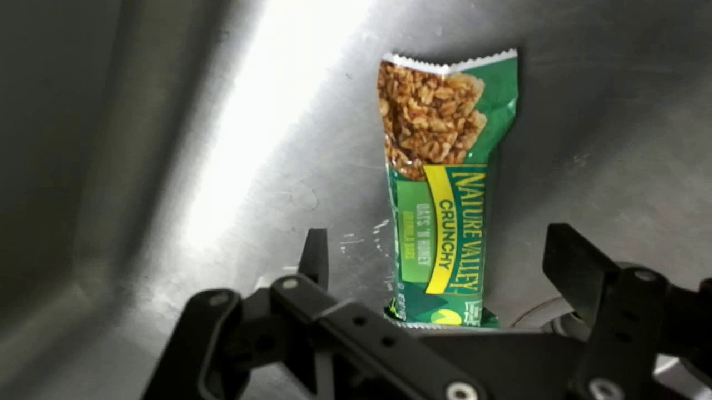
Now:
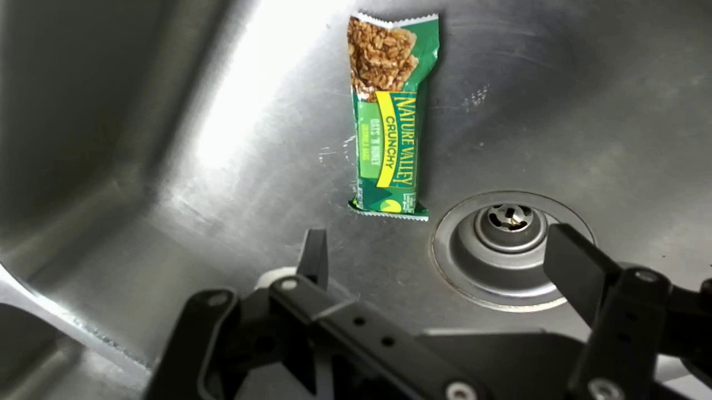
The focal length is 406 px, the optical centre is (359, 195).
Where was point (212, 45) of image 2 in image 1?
[191, 109]
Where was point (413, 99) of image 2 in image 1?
[480, 174]
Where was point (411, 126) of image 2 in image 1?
[478, 213]
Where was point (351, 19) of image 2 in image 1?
[383, 64]
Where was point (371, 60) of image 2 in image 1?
[415, 120]
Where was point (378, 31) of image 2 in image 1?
[425, 79]
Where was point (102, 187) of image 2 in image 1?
[57, 295]
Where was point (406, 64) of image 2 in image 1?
[468, 124]
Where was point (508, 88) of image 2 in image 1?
[623, 150]
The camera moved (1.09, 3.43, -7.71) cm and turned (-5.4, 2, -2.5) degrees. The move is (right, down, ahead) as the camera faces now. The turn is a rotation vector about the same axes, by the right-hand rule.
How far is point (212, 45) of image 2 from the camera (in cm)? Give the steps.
In image 1: (191, 109)
Lens distortion: small
With the camera's turn undone = (191, 109) rotated by (5.4, -2, 2.5) degrees = (174, 58)
Parallax in x = 174 - 212 = -38 px
Pixels from centre = 174 - 359 = -185 px
Depth = (focal length * move right - pixels from centre * move ahead) / parallax = (406 * 1.09 - (-185) * (-7.71)) / (-38) = (442.54 - 1426.35) / (-38) = -983.81 / (-38) = 25.9 cm
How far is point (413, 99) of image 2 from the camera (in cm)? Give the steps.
In image 1: (480, 174)
Lens distortion: small
With the camera's turn undone = (480, 174) rotated by (5.4, -2, 2.5) degrees = (467, 141)
Parallax in x = 467 - 413 = 54 px
Pixels from centre = 467 - 359 = 108 px
Depth = (focal length * move right - pixels from centre * move ahead) / parallax = (406 * 1.09 - 108 * (-7.71)) / 54 = (442.54 - (-832.68)) / 54 = 1275.22 / 54 = 23.6 cm
